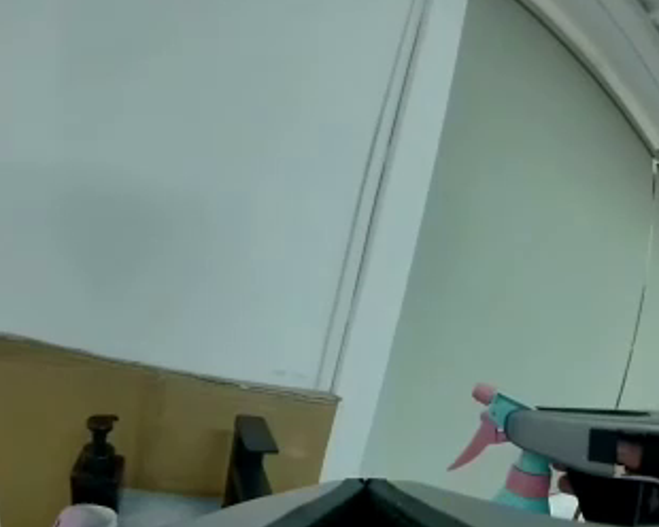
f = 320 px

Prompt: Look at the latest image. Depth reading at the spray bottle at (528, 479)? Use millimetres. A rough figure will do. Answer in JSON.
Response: {"estimate_mm": 159}

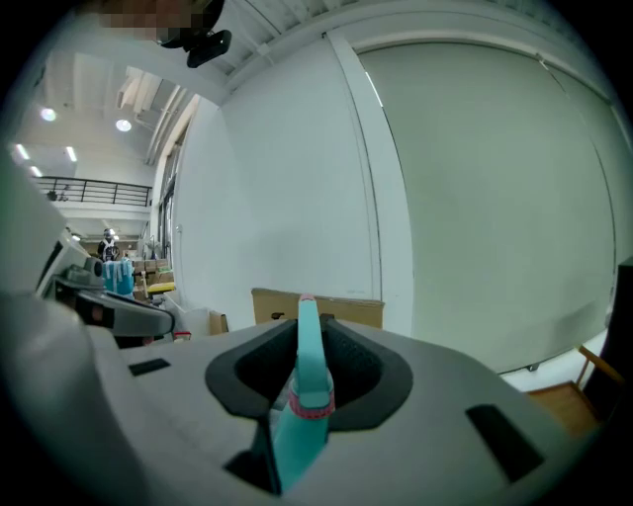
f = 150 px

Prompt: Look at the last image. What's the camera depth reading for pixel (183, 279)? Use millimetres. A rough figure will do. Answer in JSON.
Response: {"estimate_mm": 1304}

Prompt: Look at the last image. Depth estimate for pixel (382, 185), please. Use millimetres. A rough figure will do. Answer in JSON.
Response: {"estimate_mm": 416}

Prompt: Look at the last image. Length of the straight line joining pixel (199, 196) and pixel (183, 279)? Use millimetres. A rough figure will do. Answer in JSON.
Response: {"estimate_mm": 939}

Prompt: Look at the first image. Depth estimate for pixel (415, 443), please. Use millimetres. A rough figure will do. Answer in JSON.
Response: {"estimate_mm": 784}

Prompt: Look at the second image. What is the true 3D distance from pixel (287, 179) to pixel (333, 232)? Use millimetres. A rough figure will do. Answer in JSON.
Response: {"estimate_mm": 325}

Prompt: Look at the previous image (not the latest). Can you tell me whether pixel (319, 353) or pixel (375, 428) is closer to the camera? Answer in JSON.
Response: {"estimate": "pixel (319, 353)"}

